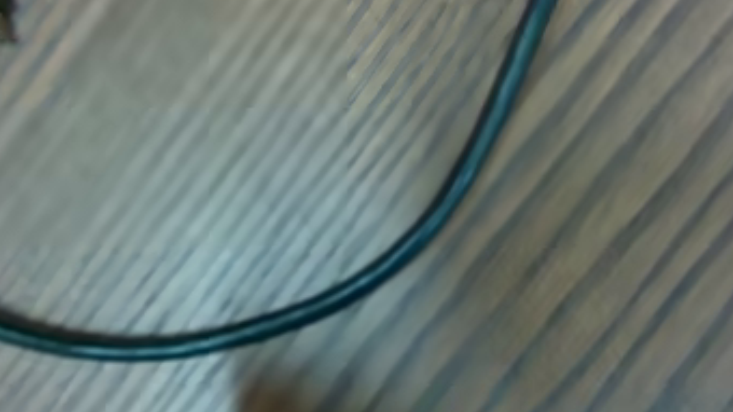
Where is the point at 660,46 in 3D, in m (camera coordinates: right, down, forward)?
(0.057, -0.031, 0.139)

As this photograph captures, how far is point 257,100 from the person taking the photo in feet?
0.479

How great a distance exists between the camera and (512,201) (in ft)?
0.455

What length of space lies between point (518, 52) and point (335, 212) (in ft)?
0.159

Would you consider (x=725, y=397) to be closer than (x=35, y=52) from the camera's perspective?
Yes

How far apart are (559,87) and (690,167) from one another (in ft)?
0.096

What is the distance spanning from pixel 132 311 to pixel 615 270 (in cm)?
9.8

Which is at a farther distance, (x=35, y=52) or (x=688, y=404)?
(x=35, y=52)

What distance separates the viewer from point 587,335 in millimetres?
135

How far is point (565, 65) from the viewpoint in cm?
14.0

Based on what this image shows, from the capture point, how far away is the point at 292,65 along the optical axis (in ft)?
0.479

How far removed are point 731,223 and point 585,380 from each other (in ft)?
0.133

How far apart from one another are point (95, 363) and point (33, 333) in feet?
0.050

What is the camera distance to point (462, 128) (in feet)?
0.463

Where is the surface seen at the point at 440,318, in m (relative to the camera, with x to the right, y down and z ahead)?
(0.014, 0.022, 0.138)

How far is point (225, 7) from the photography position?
149 mm

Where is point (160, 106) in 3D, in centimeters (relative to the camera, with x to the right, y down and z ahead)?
(-4.4, -2.1, 14.8)

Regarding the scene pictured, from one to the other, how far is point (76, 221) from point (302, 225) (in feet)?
0.162

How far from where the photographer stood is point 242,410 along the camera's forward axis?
141 mm

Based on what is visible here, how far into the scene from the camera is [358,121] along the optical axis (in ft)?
0.471
